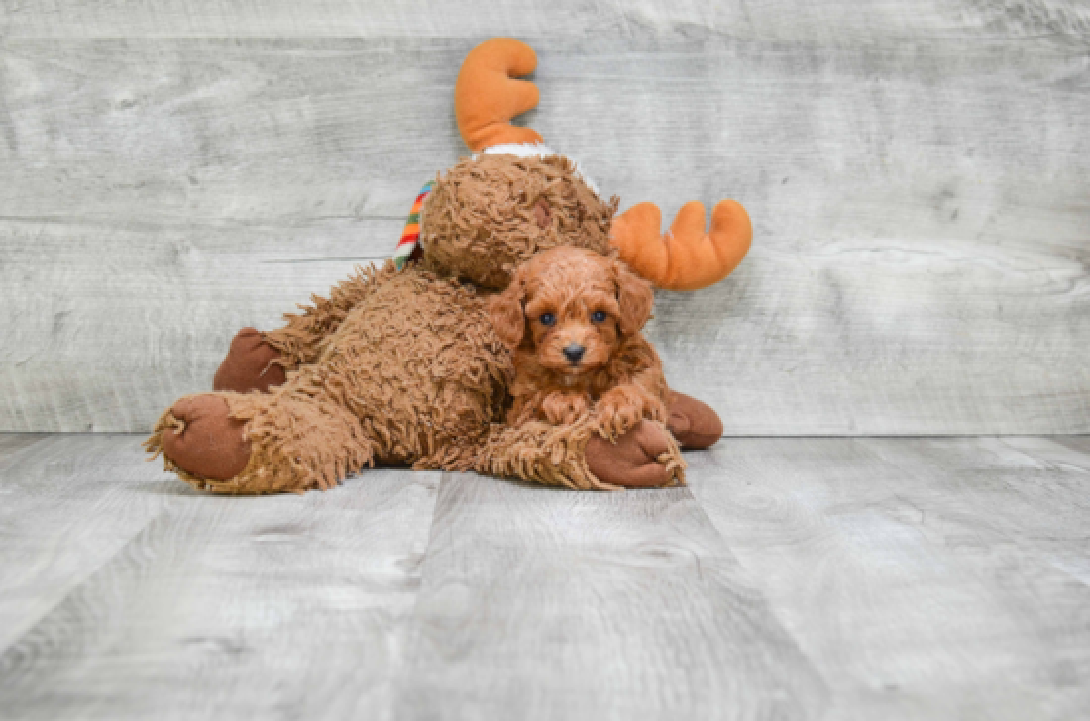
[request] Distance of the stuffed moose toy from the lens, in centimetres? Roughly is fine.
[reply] I'd estimate 87 centimeters.
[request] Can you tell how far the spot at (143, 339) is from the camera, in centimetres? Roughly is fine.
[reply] It's 100 centimeters away.
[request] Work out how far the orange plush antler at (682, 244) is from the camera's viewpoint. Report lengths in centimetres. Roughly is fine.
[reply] That's 92 centimeters.
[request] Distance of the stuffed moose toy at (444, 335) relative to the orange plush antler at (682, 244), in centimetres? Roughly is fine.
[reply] Roughly 19 centimeters.
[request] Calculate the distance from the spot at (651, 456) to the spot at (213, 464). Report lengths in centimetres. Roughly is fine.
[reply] About 27 centimeters.
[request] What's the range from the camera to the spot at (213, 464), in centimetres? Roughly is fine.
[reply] It's 77 centimeters away.
